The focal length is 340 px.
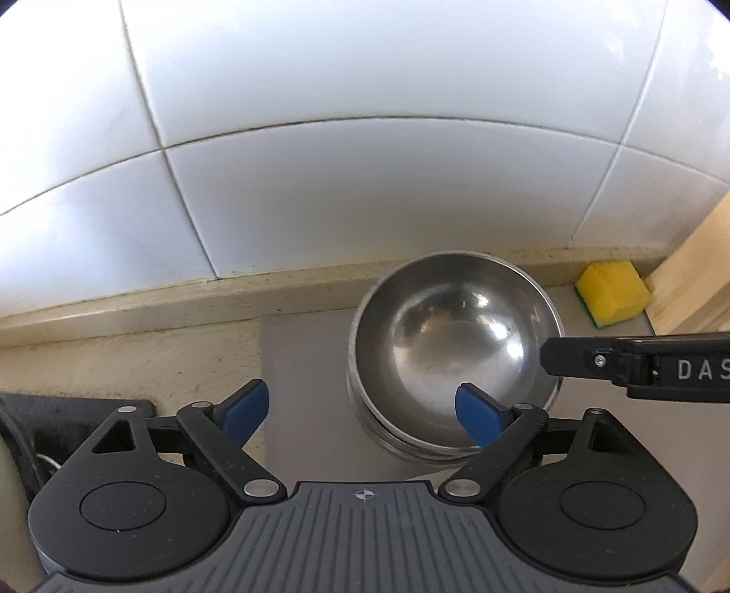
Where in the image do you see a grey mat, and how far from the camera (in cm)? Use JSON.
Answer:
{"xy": [310, 365], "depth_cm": 26.5}

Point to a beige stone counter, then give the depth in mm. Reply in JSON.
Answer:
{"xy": [136, 360], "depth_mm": 263}

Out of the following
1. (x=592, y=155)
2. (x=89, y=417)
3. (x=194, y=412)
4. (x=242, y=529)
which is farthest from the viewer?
(x=89, y=417)

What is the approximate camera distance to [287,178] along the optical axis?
0.651ft

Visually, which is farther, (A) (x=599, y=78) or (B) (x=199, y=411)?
(A) (x=599, y=78)

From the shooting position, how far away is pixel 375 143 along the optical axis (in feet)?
0.615

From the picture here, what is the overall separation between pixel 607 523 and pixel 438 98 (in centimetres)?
20.2

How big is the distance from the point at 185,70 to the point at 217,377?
22.6cm

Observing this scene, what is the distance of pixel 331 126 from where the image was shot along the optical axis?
17.3 centimetres

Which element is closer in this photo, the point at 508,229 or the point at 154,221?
the point at 154,221

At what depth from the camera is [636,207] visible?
9.81 inches

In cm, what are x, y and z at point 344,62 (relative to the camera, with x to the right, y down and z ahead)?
(-1.0, -12.7, 14.1)

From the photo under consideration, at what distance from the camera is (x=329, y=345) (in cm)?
27.5

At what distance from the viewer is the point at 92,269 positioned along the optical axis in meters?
0.223

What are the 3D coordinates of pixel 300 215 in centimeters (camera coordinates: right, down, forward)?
(-4.4, -6.5, 22.6)

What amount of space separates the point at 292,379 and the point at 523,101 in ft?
0.848

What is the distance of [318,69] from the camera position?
0.143 metres

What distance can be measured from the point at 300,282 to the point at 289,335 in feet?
0.154

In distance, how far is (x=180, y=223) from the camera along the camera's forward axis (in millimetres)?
210
